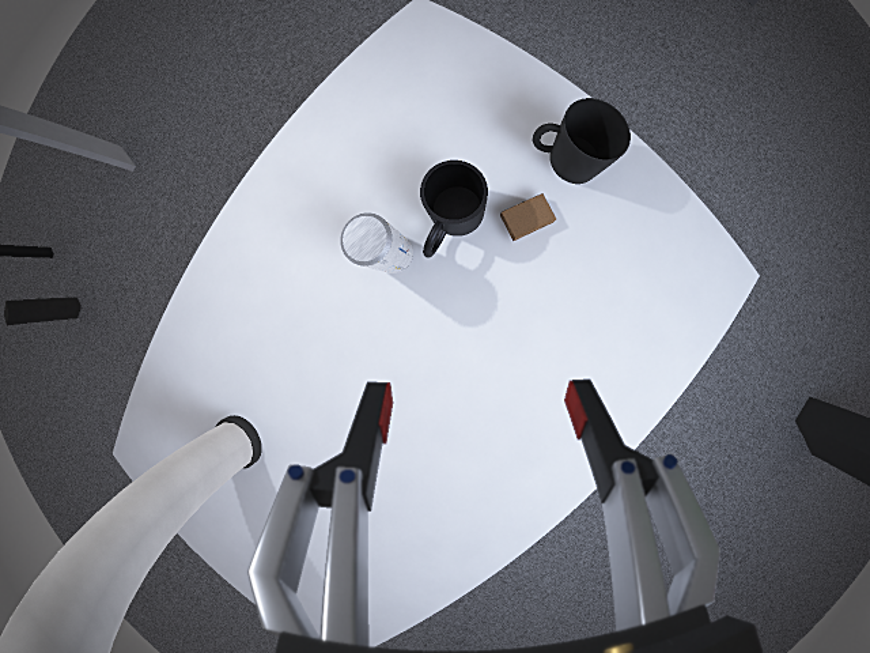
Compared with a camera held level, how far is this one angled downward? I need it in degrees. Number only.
82
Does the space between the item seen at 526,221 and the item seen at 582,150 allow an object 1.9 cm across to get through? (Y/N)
Y
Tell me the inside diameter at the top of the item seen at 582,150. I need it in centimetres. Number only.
7.7
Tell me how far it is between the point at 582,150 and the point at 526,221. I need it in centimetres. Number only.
13.8
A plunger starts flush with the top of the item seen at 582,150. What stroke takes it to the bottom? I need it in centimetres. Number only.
9.8
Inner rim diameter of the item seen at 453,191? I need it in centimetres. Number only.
6.5
